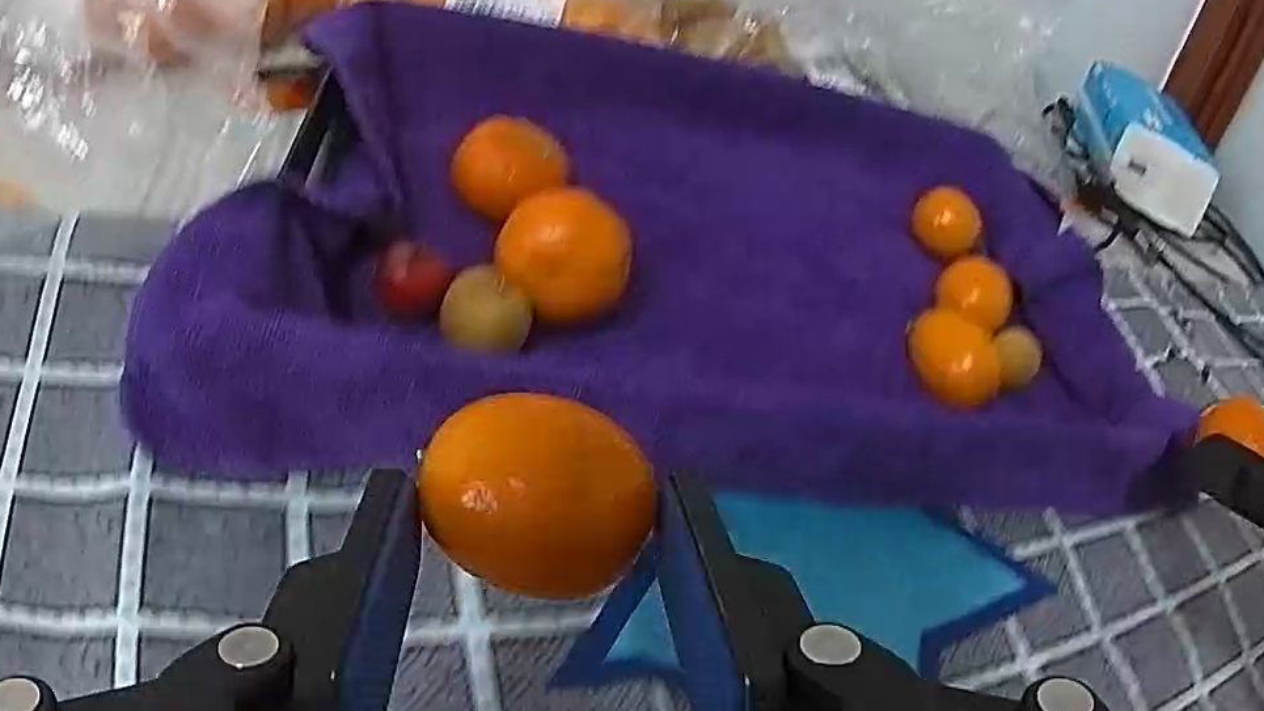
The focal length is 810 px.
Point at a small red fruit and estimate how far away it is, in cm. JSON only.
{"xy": [414, 274], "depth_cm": 23.9}
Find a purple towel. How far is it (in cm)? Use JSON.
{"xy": [748, 358], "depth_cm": 26.4}
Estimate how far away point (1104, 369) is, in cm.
26.8
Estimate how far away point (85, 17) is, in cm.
27.3
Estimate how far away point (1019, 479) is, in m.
0.230
